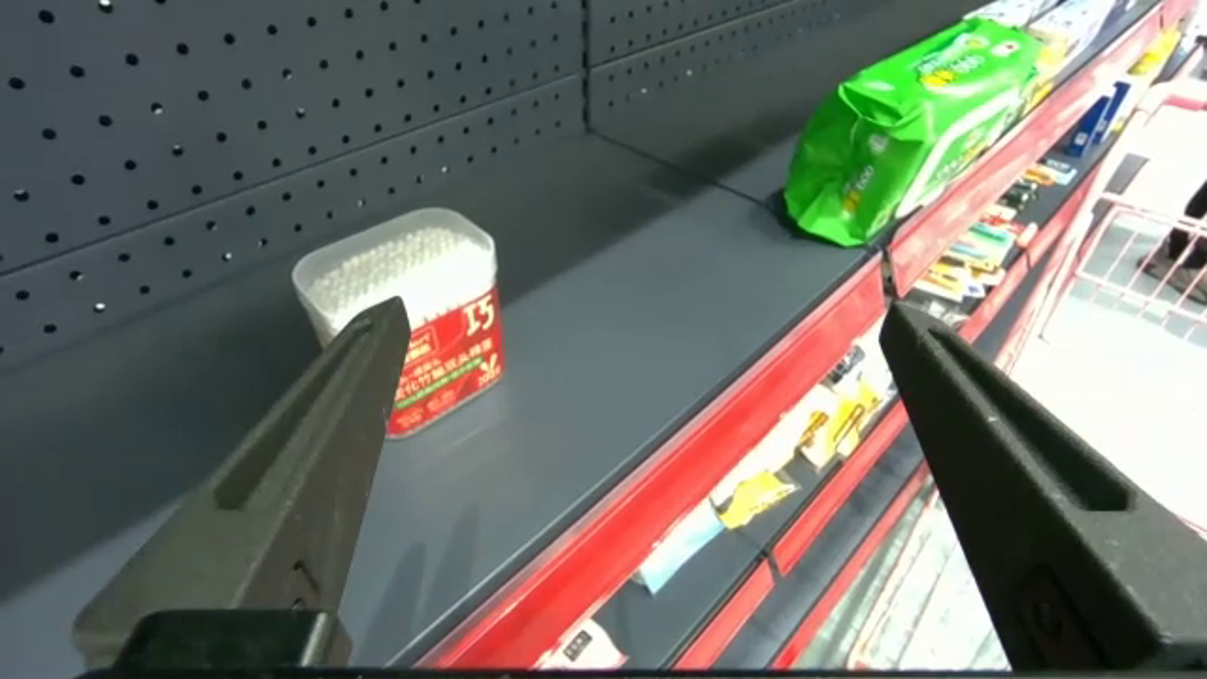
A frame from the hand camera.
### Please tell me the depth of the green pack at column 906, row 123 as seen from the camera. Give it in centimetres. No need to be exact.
The camera is 38 cm from the green pack at column 906, row 123.

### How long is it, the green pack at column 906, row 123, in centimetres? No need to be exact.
Maybe 23 cm.

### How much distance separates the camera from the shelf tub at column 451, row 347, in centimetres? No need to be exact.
I'd say 31 cm.

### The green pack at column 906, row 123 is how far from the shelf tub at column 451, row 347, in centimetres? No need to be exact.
Around 30 cm.

